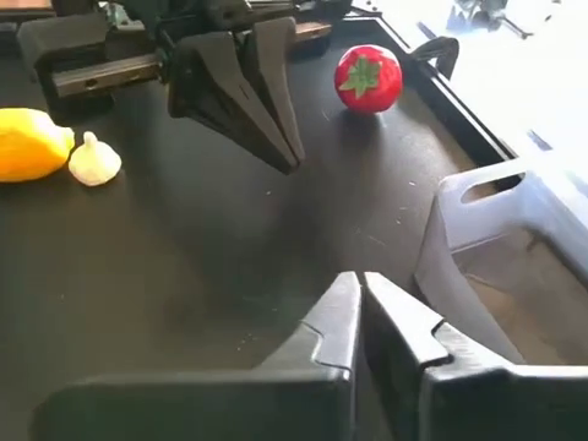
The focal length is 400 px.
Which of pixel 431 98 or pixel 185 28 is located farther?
pixel 431 98

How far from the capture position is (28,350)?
0.250m

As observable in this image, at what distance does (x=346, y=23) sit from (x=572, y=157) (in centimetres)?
37.5

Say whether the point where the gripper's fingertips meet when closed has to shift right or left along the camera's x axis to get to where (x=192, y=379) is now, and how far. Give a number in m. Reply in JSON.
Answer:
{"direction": "left", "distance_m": 0.029}

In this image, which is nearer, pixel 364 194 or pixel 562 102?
pixel 364 194

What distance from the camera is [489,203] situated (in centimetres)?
27.8

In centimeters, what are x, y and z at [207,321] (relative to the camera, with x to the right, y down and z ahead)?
(-5.6, 6.7, 26.7)

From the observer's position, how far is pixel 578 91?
223.8cm

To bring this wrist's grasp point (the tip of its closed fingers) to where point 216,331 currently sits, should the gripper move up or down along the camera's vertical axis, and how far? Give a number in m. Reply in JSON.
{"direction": "down", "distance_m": 0.053}

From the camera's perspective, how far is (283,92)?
0.750 ft

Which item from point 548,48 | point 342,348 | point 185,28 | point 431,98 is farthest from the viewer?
point 548,48

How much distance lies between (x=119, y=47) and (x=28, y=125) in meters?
0.162

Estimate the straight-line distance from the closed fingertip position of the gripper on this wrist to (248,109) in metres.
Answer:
0.140

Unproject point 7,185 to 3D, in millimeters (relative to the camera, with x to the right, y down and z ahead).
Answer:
(-229, -28, 337)

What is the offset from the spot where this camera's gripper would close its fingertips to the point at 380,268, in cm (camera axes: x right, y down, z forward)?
(4.7, 1.8, 19.1)

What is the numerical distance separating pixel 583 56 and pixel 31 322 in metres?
3.359

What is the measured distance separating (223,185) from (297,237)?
3.27 inches

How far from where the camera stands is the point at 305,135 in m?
0.400

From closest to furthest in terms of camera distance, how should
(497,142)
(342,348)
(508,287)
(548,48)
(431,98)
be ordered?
(342,348), (508,287), (497,142), (431,98), (548,48)

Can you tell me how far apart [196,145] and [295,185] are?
105mm

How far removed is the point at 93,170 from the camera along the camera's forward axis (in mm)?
331

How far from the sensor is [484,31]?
269.9cm

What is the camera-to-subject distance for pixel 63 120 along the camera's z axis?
0.224m

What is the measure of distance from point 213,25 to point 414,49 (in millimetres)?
337

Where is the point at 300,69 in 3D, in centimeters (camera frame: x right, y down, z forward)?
(0.9, -18.5, 48.4)

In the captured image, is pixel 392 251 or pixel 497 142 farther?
pixel 497 142

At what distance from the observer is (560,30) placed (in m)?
2.801
